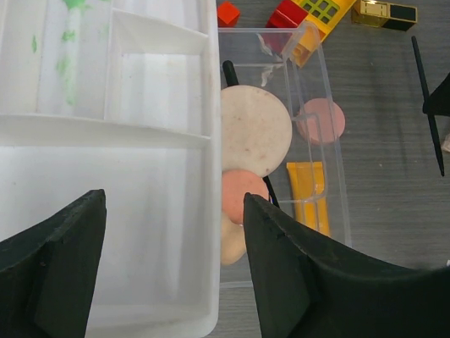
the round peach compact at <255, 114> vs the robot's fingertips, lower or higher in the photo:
higher
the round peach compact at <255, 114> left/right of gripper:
right
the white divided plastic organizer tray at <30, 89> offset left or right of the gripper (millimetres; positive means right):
-85
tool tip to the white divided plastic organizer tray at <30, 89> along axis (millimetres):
85
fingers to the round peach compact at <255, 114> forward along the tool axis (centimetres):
15.8
